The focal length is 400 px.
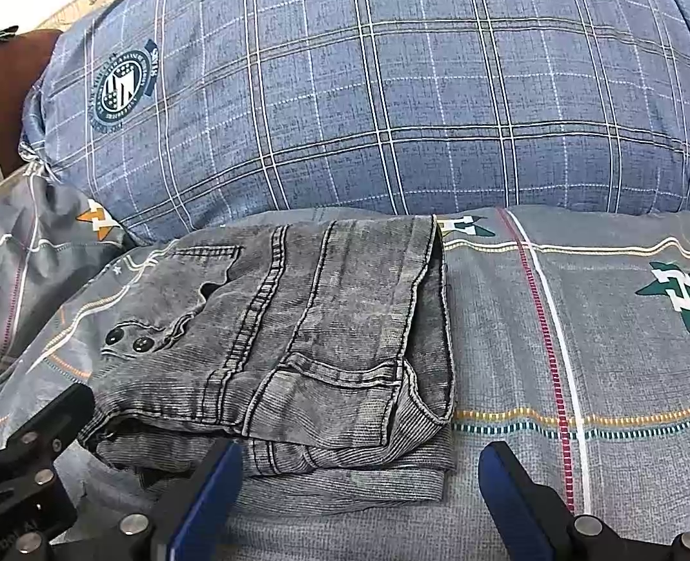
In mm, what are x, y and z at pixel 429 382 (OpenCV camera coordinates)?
(41, 49, 185)

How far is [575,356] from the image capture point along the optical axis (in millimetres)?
237

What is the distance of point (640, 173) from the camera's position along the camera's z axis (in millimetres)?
434

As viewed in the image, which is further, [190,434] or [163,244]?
[163,244]

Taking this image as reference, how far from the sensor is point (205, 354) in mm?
206

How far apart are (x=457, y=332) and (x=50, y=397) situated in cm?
34.9

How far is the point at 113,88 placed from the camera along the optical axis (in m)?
0.523

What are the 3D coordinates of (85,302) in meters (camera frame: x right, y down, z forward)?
(-0.307, 0.016, 0.398)

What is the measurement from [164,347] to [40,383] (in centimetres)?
19.5

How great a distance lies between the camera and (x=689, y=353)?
212 millimetres

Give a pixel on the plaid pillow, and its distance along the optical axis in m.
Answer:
(383, 77), 0.470 m

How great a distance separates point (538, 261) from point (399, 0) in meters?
0.395

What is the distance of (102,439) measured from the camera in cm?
17.9

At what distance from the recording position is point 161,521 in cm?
6.7

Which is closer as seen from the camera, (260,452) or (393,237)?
(260,452)

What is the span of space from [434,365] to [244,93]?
47.3cm

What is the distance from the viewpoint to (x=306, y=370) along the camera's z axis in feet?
0.655

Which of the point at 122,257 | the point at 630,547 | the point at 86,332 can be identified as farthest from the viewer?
the point at 122,257
